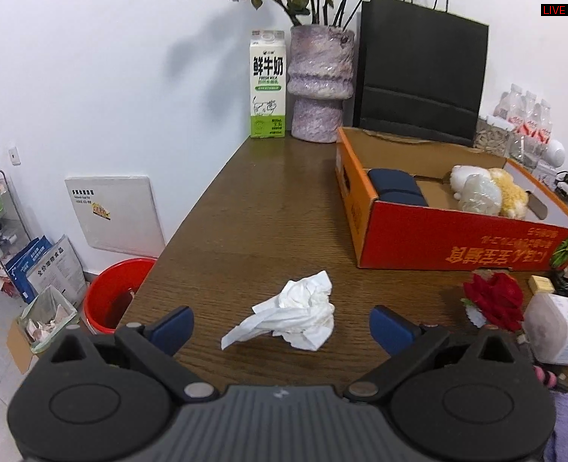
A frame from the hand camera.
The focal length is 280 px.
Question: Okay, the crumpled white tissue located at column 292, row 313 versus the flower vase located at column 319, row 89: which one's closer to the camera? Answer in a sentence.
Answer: Between the crumpled white tissue located at column 292, row 313 and the flower vase located at column 319, row 89, the one closer to the camera is the crumpled white tissue.

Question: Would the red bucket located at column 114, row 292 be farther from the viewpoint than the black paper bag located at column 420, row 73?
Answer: yep

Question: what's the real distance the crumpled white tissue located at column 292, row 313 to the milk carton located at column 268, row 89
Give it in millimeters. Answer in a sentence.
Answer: Between the crumpled white tissue located at column 292, row 313 and the milk carton located at column 268, row 89, the distance is 480 millimeters.

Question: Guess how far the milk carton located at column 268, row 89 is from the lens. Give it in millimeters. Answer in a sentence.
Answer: As far as I can tell, the milk carton located at column 268, row 89 is 514 millimeters from the camera.

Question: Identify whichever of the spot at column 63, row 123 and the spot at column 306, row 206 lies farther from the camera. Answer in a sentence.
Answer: Of the spot at column 63, row 123 and the spot at column 306, row 206, the one farther from the camera is the spot at column 63, row 123.

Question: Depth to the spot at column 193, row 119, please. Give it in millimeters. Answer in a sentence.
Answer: Looking through the camera, the spot at column 193, row 119 is about 667 millimeters away.

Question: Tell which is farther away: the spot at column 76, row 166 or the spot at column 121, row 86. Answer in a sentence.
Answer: Ranking the spot at column 76, row 166 and the spot at column 121, row 86 by depth, the farther comes out as the spot at column 76, row 166.

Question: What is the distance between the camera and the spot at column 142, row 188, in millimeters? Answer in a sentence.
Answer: From the lens, the spot at column 142, row 188 is about 804 millimeters away.

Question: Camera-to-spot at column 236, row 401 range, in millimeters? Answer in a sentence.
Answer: The depth of the spot at column 236, row 401 is 54 millimeters.

